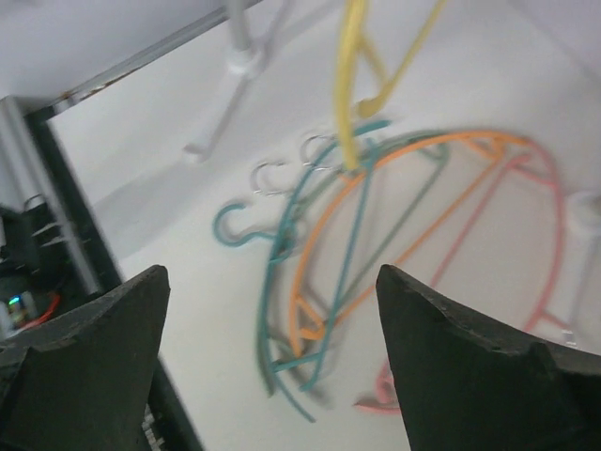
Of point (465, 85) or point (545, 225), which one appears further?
point (465, 85)

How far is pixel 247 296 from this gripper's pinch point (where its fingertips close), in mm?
378

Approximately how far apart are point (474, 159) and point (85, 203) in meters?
0.547

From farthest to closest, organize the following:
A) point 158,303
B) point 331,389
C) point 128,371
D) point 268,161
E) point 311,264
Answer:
point 268,161 → point 311,264 → point 331,389 → point 158,303 → point 128,371

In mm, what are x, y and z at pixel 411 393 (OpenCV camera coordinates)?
(31, 46, 114)

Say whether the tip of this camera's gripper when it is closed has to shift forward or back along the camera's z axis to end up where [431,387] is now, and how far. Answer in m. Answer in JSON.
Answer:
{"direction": "back", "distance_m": 0.048}

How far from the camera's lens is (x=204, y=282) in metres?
0.523

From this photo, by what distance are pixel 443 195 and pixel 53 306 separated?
0.532m

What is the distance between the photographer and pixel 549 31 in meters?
0.605

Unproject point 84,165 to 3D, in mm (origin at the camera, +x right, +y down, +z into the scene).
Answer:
(-322, -89, 583)

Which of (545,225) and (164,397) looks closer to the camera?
(164,397)

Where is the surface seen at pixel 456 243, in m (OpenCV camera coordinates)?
(0.197, 0.023, 0.523)

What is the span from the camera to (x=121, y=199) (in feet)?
1.850

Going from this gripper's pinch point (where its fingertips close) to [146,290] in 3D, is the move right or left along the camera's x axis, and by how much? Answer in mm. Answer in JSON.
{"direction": "left", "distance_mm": 36}

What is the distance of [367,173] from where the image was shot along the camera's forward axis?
0.553m

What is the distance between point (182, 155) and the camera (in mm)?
554

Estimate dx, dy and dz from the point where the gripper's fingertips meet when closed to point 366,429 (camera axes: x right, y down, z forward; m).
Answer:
(0.085, 0.217, 0.317)

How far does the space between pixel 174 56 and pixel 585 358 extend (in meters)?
0.678

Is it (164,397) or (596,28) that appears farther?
(596,28)

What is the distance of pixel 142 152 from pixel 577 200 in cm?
57.9

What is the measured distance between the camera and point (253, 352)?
19.50 inches

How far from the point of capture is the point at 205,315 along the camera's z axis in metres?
0.512

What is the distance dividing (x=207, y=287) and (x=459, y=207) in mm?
345

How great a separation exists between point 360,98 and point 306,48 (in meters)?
0.120

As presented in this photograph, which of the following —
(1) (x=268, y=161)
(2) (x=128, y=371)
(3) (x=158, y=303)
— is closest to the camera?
(2) (x=128, y=371)

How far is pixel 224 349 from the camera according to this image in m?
0.498

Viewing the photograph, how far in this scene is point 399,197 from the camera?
54.5 cm
